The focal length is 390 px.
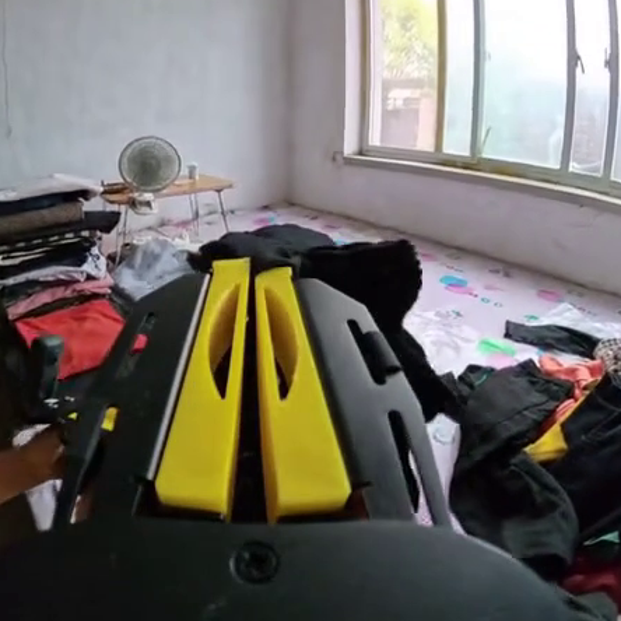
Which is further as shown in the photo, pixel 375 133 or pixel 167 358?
pixel 375 133

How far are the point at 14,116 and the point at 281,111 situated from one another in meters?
1.958

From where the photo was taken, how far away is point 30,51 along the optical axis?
4.675 feet

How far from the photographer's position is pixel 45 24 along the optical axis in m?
1.415

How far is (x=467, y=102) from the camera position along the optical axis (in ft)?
7.101

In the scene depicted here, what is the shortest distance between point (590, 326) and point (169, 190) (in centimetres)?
193.5

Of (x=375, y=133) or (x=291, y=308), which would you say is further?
(x=375, y=133)

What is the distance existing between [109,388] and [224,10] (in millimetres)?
2950

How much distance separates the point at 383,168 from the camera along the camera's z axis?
251.7cm

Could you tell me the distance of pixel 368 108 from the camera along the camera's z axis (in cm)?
260.1

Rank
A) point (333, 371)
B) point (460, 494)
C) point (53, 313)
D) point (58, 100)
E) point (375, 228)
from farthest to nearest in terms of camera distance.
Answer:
point (375, 228)
point (58, 100)
point (53, 313)
point (460, 494)
point (333, 371)

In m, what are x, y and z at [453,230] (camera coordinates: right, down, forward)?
(0.892, -0.469, 2.320)

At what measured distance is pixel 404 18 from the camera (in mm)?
2186

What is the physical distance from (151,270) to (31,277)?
23.72 inches

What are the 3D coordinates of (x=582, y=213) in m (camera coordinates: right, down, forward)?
(1.430, -0.443, 1.758)

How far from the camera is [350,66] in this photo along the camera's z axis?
7.955 feet

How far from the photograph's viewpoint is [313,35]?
2453 mm

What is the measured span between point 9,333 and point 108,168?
1472 millimetres

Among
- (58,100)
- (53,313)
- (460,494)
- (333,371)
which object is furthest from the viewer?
(58,100)

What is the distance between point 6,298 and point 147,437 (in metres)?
1.325

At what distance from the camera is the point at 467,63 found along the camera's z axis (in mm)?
2056

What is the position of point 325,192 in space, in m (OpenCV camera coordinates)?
(0.128, -0.898, 2.924)

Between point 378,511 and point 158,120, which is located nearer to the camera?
point 378,511
